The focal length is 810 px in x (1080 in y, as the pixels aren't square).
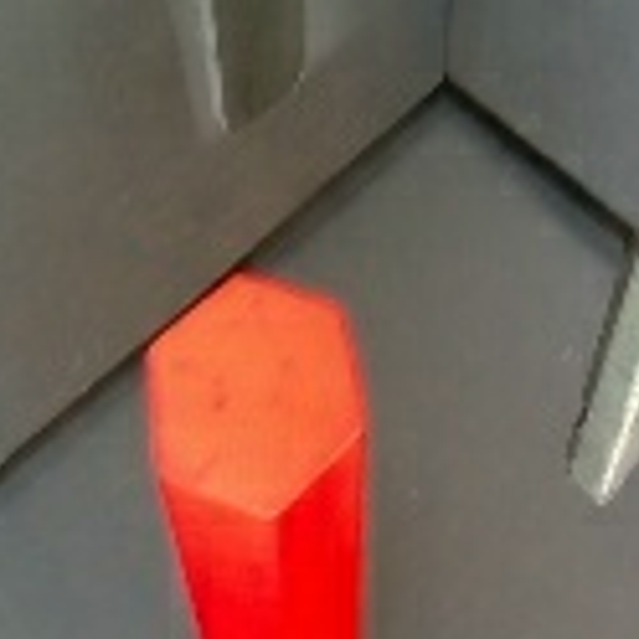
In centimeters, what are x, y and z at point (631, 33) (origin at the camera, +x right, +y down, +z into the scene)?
(12.9, -8.9, 33.4)

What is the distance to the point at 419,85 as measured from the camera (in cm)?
37.6

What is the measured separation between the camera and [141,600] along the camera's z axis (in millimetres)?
263

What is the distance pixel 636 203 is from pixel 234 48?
0.816 feet

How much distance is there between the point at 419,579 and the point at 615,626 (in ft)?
0.213

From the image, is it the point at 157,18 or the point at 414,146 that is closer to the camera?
the point at 157,18

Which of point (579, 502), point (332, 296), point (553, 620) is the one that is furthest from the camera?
point (332, 296)

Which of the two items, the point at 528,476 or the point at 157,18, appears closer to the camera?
the point at 528,476

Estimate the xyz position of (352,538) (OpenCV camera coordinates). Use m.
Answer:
(0.008, 0.040, 0.195)

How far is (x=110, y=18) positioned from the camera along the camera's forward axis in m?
0.301

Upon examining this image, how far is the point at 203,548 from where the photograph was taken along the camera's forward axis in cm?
18.1

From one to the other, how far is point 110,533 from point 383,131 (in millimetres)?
180

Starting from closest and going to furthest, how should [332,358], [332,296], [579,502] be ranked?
1. [332,358]
2. [579,502]
3. [332,296]

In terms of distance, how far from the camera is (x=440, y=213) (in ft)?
1.145

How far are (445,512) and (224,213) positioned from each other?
0.124 metres

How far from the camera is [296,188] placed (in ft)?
1.128

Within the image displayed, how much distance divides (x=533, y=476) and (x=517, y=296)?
65 millimetres

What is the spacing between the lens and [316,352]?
0.183 meters

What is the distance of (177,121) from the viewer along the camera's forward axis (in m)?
0.315

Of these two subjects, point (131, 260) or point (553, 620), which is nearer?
point (553, 620)

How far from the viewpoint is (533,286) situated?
0.328m

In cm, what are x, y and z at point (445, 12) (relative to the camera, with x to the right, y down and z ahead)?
(5.9, -10.6, 38.2)

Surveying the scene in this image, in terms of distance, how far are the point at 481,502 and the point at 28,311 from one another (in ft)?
0.543
